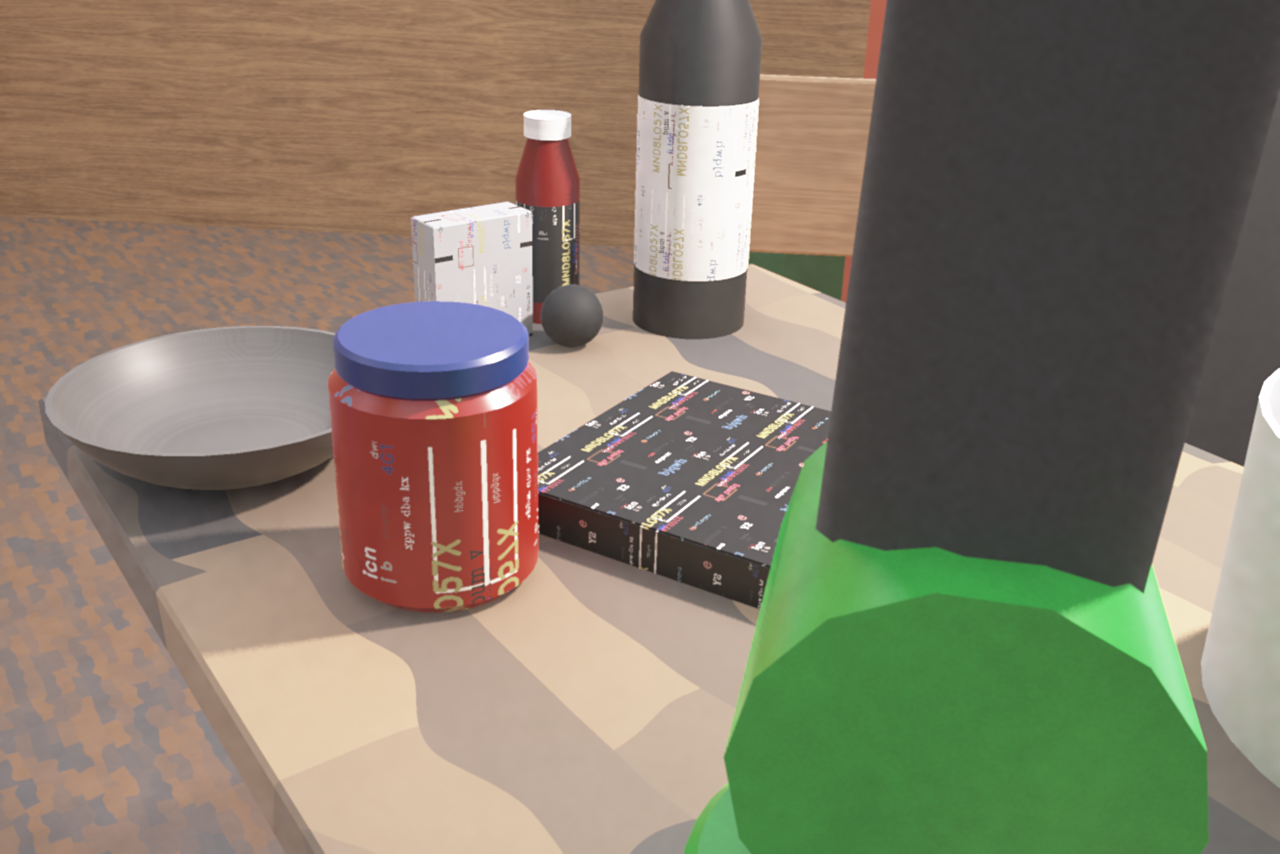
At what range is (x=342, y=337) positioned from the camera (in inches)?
19.63

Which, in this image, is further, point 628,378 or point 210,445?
point 628,378

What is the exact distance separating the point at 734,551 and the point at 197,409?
0.325 metres

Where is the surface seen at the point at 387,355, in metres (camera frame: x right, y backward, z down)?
(-0.097, -0.482, -0.027)

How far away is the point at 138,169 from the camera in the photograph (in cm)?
409.1

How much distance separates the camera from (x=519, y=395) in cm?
49.9

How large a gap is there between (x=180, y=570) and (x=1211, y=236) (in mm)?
447

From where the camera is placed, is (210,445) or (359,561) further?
(210,445)

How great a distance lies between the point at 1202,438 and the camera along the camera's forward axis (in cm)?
105.4

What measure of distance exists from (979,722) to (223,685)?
1.031ft

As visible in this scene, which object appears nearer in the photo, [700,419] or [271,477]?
[271,477]

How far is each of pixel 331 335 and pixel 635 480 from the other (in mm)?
218

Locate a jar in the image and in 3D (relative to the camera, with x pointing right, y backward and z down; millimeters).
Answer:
(435,454), at (-79, -485, 11)

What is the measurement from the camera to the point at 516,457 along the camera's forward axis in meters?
0.506

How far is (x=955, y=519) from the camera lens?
0.259 meters

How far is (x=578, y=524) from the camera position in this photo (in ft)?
1.864

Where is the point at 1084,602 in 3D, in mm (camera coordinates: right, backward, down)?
(90, -253, 35)

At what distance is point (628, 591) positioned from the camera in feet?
1.772

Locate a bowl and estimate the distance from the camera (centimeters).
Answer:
(203, 406), 68.5 centimeters
